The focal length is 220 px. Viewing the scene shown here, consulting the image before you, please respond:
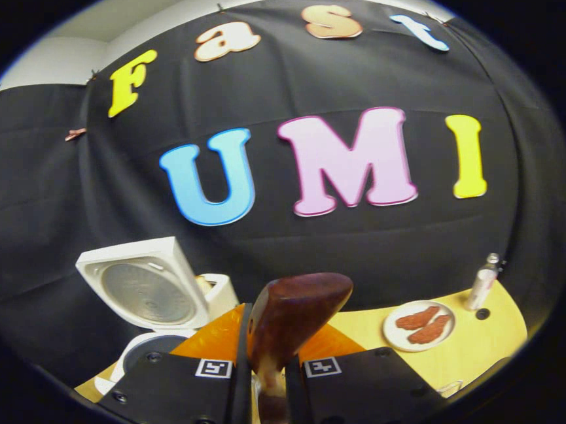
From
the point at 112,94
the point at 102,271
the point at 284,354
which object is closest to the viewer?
the point at 284,354

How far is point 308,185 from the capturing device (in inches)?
22.52

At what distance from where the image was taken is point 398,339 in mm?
356

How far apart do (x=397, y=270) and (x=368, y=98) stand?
1.954 feet

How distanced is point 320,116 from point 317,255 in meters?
0.452

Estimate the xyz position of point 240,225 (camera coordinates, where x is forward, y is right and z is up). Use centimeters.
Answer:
(63.1, -12.9, -4.8)

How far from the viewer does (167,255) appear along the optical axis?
27.1 centimetres

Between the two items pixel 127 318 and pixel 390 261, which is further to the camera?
pixel 390 261

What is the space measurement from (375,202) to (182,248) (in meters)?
0.651

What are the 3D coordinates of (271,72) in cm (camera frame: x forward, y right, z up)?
(49.6, -2.4, 47.6)

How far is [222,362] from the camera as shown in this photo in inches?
2.59

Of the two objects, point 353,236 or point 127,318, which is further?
point 353,236

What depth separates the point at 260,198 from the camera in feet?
1.966

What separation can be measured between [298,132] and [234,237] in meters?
0.405

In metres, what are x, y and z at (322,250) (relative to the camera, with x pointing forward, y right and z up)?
(0.605, 0.119, -0.129)

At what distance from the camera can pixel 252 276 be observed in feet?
2.194

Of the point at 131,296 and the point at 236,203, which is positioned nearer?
the point at 131,296

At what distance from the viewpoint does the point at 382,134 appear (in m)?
0.501

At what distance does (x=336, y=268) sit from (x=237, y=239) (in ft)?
1.066

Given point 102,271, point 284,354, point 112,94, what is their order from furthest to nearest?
point 112,94
point 102,271
point 284,354

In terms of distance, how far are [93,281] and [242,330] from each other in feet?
1.343

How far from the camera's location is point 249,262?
2.157 feet

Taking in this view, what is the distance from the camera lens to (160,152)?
1.908 feet
